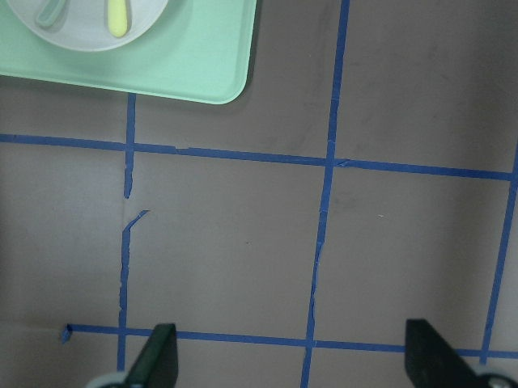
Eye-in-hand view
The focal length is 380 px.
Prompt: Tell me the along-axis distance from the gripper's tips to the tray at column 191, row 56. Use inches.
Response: Approx. 12.0 inches.

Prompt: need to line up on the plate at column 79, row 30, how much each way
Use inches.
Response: Left by 8.9 inches / up by 8.7 inches.

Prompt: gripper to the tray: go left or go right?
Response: Left.

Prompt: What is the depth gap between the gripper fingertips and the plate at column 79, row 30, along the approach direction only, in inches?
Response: Approx. 11.8 inches.

